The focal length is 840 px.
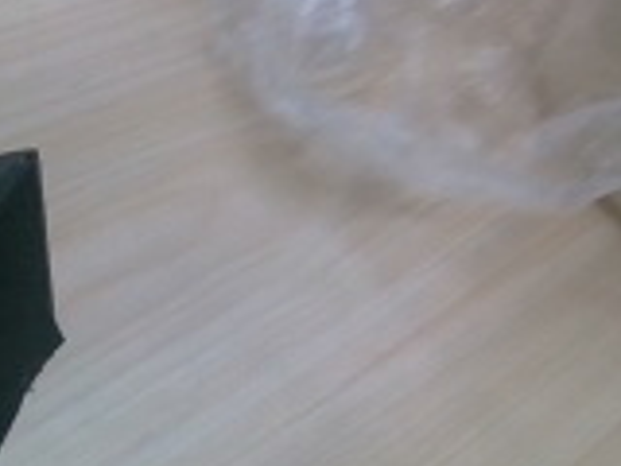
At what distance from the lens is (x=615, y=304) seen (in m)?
0.237

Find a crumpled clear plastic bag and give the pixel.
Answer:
[467,67]

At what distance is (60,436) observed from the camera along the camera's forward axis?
0.187 metres

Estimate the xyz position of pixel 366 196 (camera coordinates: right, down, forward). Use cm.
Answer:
(1.6, -1.1, 23.6)

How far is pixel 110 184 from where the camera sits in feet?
0.721

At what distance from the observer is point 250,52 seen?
0.254m

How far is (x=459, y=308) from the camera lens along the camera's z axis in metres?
0.226

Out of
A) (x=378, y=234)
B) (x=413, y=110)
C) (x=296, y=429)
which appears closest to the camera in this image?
(x=296, y=429)

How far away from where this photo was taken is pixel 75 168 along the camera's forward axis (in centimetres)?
22.0

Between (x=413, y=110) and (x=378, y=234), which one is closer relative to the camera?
(x=378, y=234)

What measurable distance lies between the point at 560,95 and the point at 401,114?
4.9 cm

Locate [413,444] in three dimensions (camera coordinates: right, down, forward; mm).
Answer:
(24, 49, 205)

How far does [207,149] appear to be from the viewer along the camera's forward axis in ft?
0.763

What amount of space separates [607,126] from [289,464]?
127 mm

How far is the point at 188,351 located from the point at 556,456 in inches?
3.64

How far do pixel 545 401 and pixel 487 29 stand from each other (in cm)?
12.6

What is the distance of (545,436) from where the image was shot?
0.701 ft

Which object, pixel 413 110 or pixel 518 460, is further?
pixel 413 110
